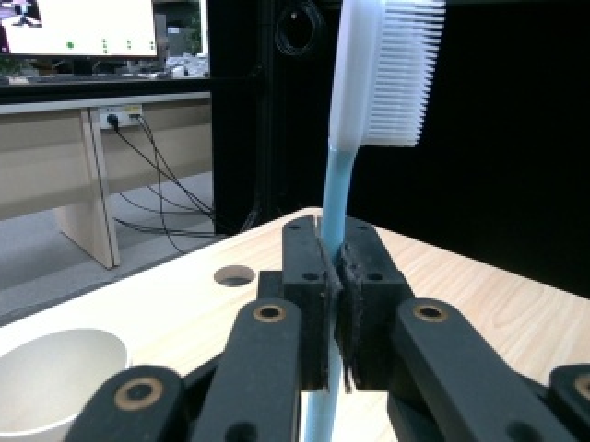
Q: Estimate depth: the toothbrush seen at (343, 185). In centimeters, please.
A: 9.0 centimeters.
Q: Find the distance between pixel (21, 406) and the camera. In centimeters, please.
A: 21.7 centimeters.
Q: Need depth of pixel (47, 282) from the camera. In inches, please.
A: 58.7 inches.
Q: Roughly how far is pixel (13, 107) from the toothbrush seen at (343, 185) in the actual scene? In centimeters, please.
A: 139.7 centimeters.
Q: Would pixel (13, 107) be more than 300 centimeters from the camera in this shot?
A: Nope.
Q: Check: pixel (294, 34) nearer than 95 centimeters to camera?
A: Nope.
